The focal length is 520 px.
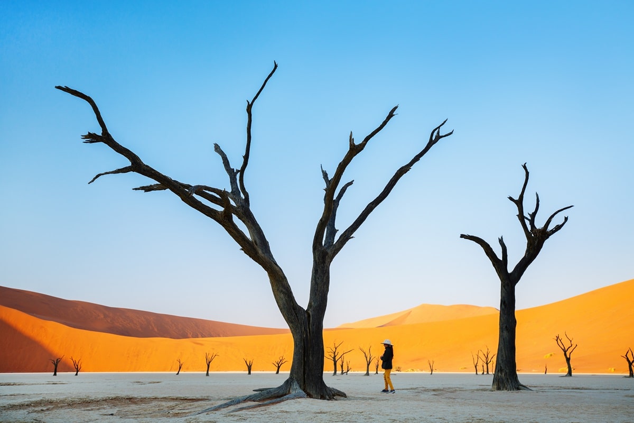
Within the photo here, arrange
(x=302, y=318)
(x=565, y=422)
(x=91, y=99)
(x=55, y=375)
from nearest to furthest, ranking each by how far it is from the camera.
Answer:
(x=565, y=422), (x=91, y=99), (x=302, y=318), (x=55, y=375)

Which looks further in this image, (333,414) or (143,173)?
(143,173)

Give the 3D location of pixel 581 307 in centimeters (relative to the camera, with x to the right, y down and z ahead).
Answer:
(2819, 1020, 5528)

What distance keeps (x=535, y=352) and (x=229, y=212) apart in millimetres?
45015

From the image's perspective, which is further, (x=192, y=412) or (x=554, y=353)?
(x=554, y=353)

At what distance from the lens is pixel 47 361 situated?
56.0m

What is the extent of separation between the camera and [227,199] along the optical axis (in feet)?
37.1

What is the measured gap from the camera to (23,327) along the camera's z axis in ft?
196

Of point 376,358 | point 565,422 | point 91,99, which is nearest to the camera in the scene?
point 565,422

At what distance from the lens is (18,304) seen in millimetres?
78688

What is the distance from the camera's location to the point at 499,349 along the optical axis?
17031 millimetres

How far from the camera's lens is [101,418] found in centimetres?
928

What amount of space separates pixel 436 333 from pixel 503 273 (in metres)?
47.9

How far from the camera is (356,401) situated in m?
11.2

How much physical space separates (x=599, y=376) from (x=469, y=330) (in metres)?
29.8

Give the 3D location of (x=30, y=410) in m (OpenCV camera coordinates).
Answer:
(-6.09, 4.21, 11.04)

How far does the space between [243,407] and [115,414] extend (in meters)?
2.52

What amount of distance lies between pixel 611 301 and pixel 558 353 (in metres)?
12.5

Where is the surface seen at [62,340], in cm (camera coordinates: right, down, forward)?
(-2983, 1509, 6094)

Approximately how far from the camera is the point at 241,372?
1897 inches

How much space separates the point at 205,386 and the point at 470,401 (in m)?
11.8

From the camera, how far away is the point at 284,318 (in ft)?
39.8
